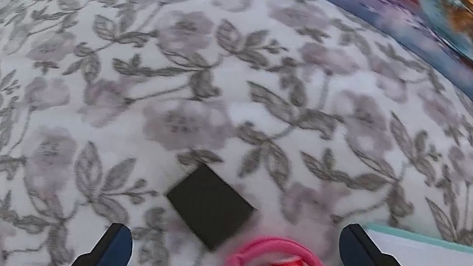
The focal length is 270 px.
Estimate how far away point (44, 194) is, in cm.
19.2
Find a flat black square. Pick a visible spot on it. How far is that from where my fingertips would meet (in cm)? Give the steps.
Where the fingertips would meet: at (233, 221), depth ≈ 13.1 cm
Flat black square: at (210, 207), depth ≈ 17.6 cm
Ahead = object depth - fingertip depth = 17.6 - 13.1 = 4.5 cm
Right of the fingertips ≈ -1.6 cm
Down from the fingertips ≈ 0.2 cm
Distance = sqrt(ahead^2 + right^2 + down^2) = sqrt(4.5^2 + (-1.6)^2 + 0.2^2) = 4.8 cm
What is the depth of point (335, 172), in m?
0.220
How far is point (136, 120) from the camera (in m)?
0.223
